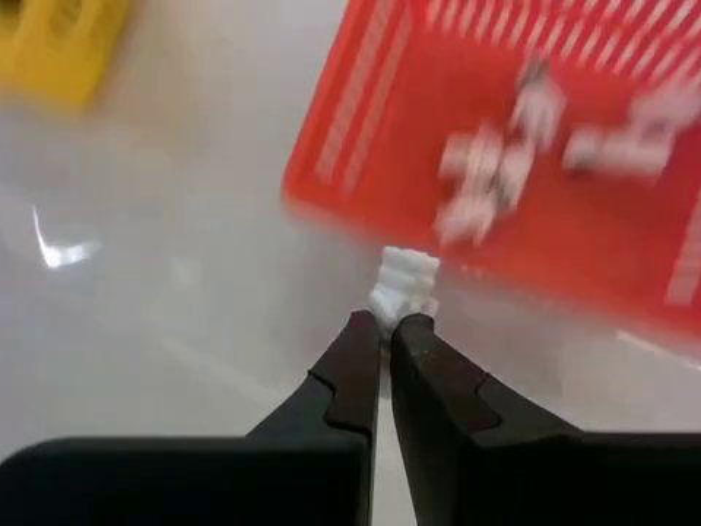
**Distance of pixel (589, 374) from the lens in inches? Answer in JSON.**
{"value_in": 7.4}

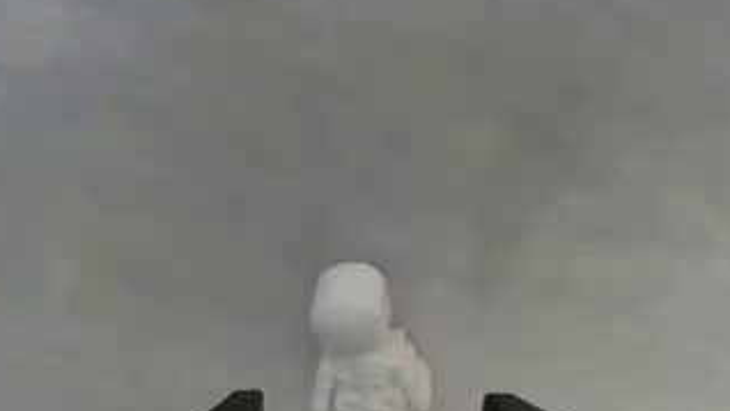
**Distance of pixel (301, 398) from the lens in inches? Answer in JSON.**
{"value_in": 5.3}

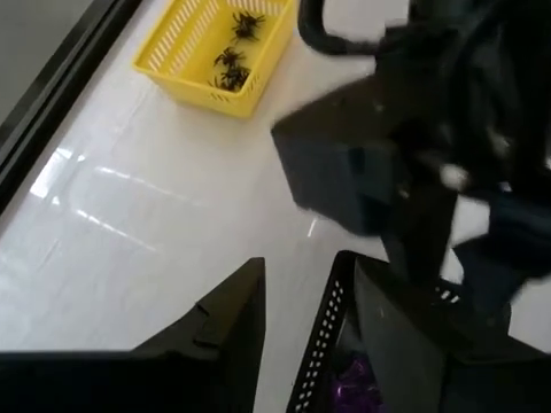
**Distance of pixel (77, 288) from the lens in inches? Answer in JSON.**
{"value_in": 12.8}

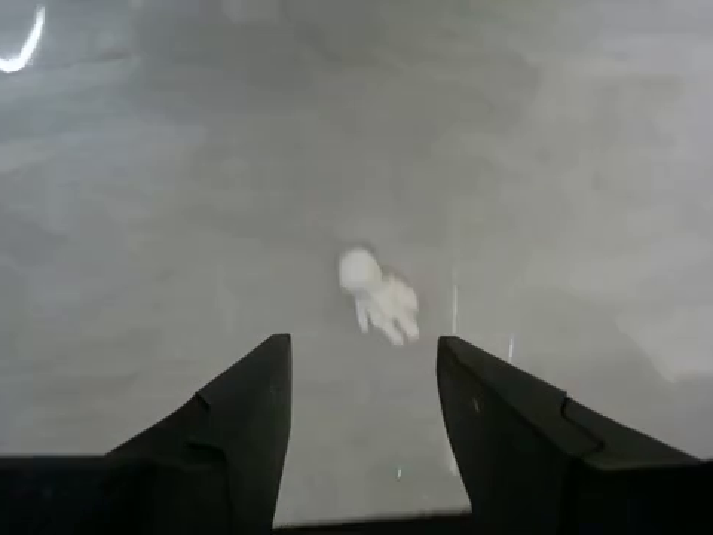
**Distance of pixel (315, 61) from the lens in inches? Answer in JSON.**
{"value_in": 4.6}

